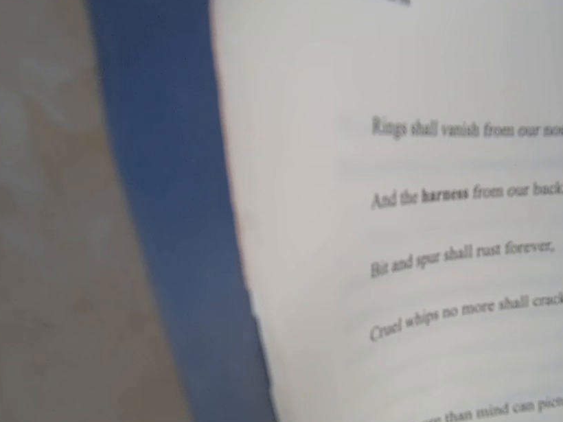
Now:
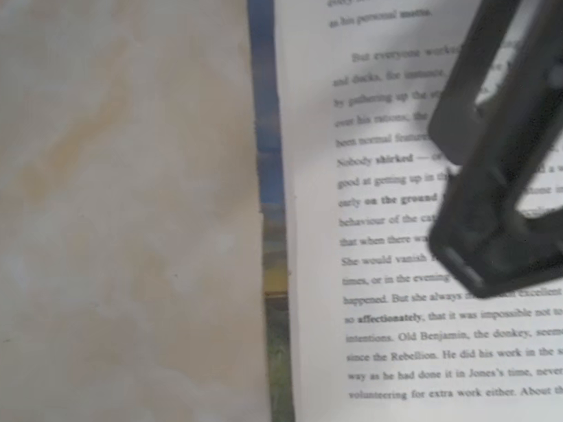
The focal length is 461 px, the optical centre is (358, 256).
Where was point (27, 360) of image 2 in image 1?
[65, 386]
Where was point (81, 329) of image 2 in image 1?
[157, 361]
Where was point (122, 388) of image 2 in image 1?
out of view
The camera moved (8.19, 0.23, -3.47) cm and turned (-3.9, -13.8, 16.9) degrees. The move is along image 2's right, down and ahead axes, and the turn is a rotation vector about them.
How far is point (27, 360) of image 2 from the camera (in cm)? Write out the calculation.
Same point in image 1: (65, 386)
Lens distortion: small, but non-square pixels can throw off triangulation
Depth by eye ≈ 15.8 cm
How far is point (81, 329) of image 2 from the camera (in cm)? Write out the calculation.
Same point in image 1: (157, 361)
Lens distortion: small, but non-square pixels can throw off triangulation
Depth by eye ≈ 15.8 cm
